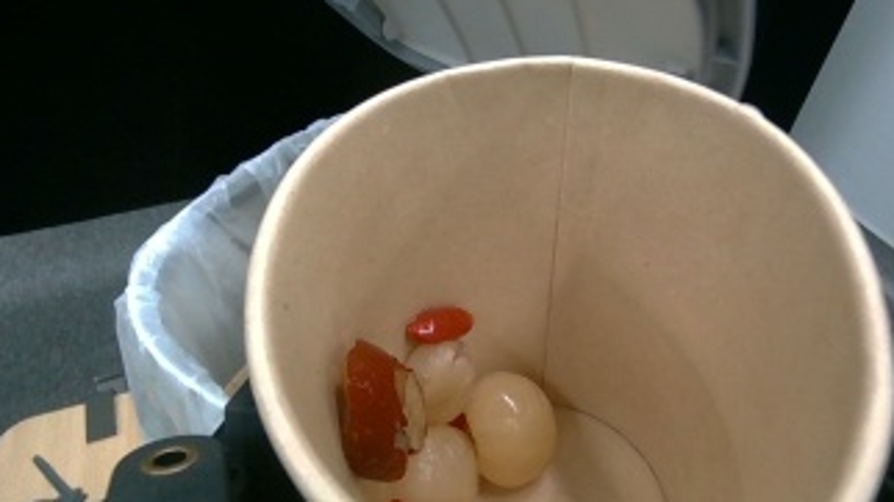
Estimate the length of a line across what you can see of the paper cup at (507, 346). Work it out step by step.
True size ≈ 7.5 cm
Opposite edges: (248, 346), (889, 346)
Apparent size = 889 − 248 = 641 px
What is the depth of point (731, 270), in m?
0.10
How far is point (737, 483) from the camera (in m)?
0.10
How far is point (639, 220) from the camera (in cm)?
12.3
